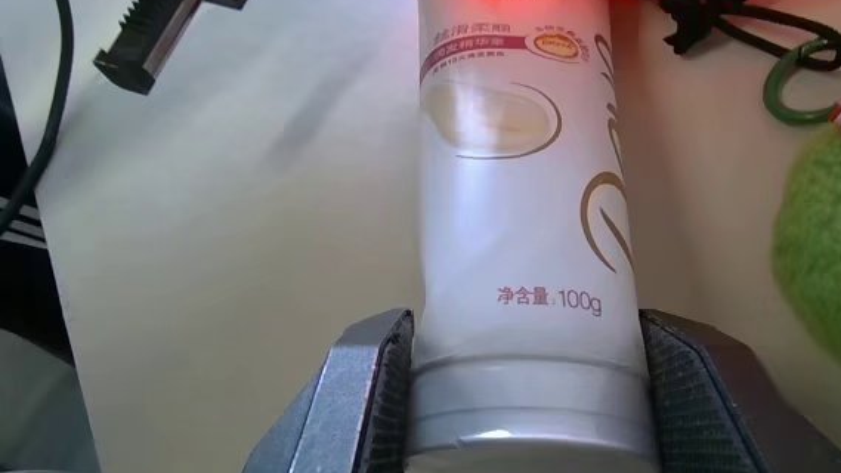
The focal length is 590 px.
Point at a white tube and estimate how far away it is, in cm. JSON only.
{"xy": [518, 223], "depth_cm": 9.9}
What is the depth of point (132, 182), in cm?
23.1
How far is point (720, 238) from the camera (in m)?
0.121
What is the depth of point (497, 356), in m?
0.084
